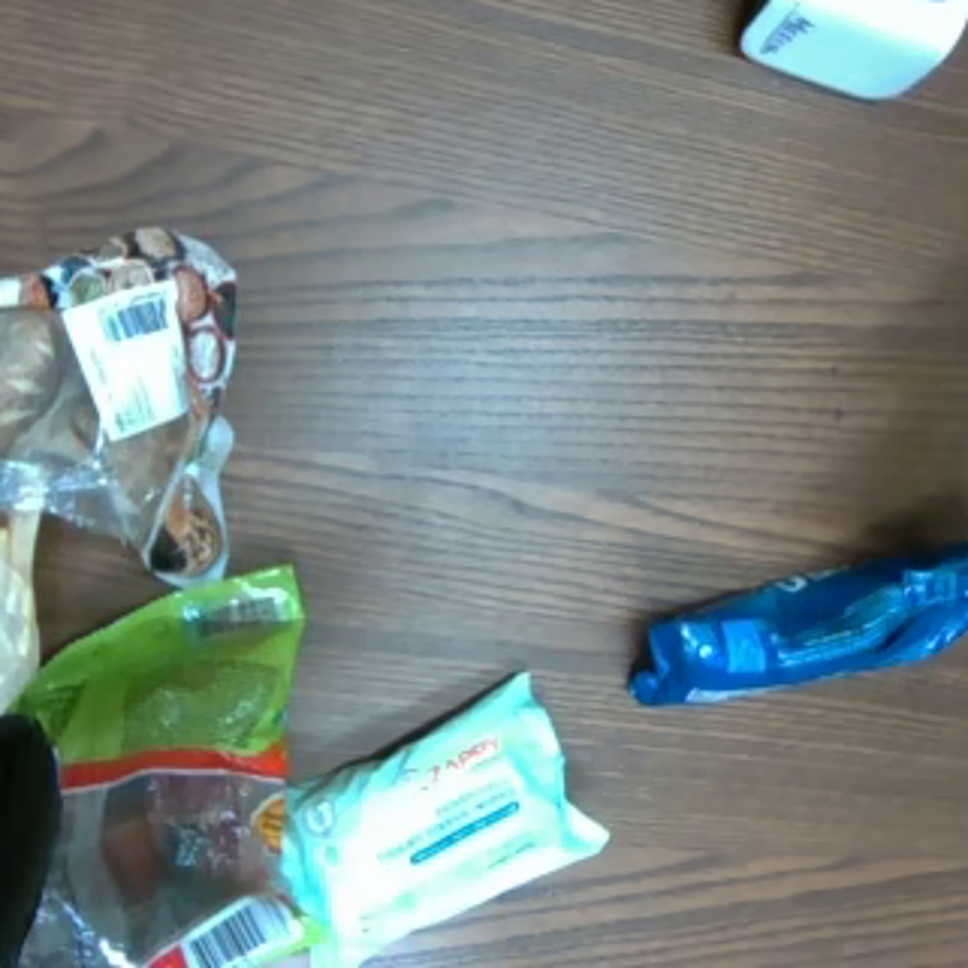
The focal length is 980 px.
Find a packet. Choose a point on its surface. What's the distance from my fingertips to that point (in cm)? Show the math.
Where the fingertips would meet: at (549, 774), depth ≈ 9.5 cm
Packet: at (444, 821), depth ≈ 40.3 cm
Ahead = object depth − fingertip depth = 40.3 − 9.5 = 30.8 cm
Right of the fingertips ≈ -4.6 cm
Down from the fingertips ≈ 12.9 cm
Distance = √(ahead² + right² + down²) = √(30.8² + (-4.6)² + 12.9²) = 33.7 cm
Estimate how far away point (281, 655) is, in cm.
39.9
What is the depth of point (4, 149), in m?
0.392
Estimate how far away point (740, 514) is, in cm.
47.0
